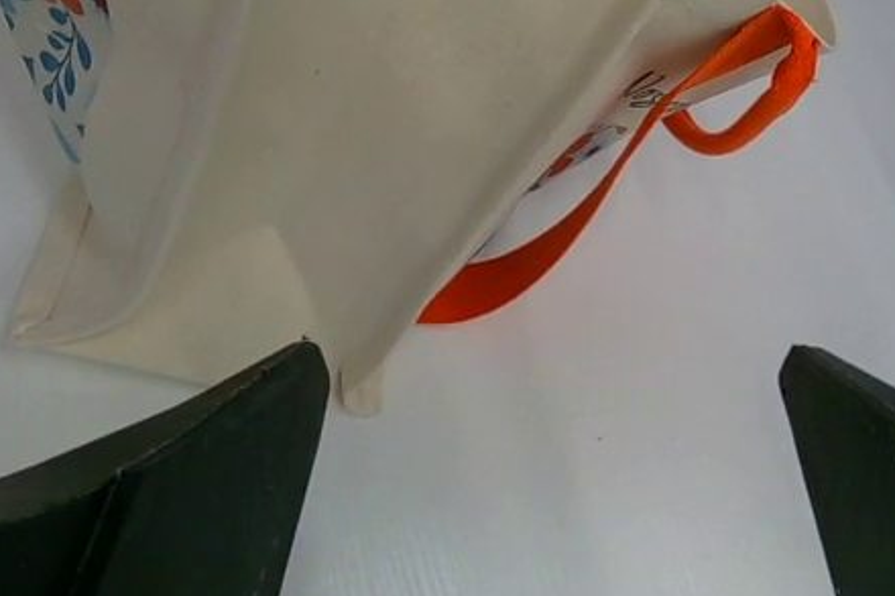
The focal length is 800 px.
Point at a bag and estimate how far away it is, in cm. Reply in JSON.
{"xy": [324, 9], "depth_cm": 24.4}
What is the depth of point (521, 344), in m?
0.412
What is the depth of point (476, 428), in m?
0.384
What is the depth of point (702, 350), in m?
0.458
